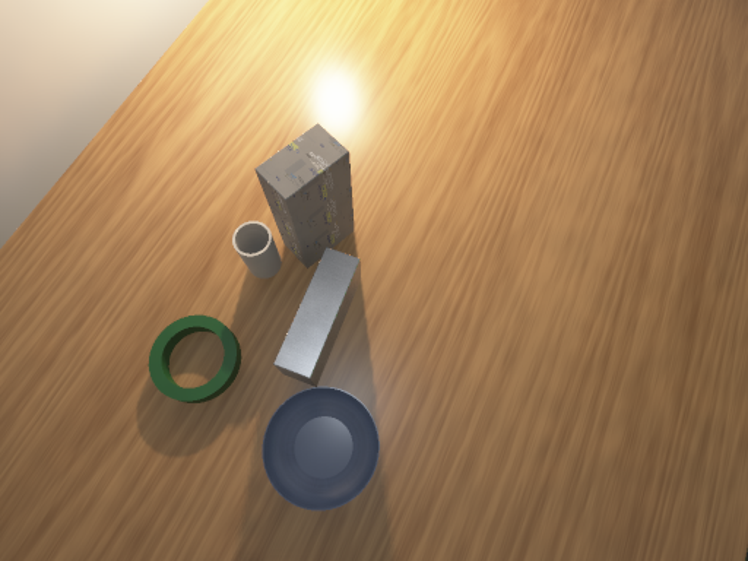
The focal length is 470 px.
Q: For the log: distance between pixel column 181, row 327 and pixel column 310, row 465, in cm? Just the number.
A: 23.1
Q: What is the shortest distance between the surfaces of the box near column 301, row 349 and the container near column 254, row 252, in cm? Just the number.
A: 6.3
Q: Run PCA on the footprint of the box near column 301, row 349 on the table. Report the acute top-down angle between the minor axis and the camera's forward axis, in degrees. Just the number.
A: 69
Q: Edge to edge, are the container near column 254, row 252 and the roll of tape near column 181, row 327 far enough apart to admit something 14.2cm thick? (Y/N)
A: N.
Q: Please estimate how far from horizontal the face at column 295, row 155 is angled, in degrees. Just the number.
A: 0
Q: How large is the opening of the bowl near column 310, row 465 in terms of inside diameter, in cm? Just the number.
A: 12.9
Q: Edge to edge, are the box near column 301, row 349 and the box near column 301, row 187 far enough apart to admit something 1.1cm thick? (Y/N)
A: Y.
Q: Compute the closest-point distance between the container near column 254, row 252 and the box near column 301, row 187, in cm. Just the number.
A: 1.4
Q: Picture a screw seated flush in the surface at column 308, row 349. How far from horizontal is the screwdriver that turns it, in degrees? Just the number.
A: 90
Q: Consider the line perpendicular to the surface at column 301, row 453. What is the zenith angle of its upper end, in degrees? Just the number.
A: 2
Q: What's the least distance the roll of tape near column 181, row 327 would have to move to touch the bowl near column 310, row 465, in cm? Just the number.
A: 7.3
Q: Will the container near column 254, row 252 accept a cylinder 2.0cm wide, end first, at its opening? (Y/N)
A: Y.
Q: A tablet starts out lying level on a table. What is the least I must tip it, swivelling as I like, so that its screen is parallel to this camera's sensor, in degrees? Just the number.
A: 21
